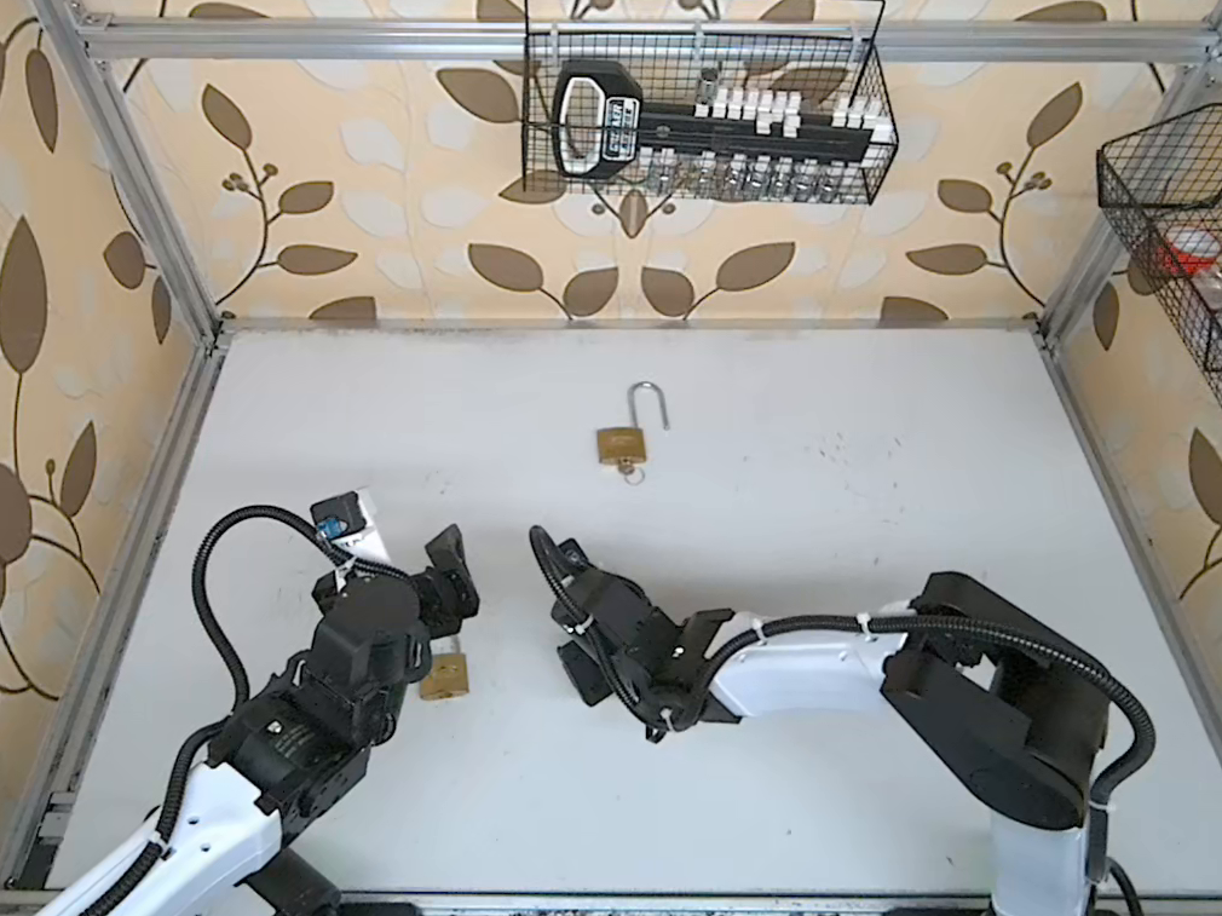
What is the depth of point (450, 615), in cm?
71.3
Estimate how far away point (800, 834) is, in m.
0.818
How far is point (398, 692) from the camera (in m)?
0.639
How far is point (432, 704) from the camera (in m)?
0.888
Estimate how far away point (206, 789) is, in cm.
53.9
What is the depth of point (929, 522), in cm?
103.3
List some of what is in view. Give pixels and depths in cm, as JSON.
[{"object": "large brass padlock", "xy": [616, 442], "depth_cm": 108.4}]
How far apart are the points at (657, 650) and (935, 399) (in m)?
0.599
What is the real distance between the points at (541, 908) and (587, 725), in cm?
15.7
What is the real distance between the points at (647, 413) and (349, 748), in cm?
62.6
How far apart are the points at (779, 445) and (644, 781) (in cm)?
43.5
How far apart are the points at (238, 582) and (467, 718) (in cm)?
31.6
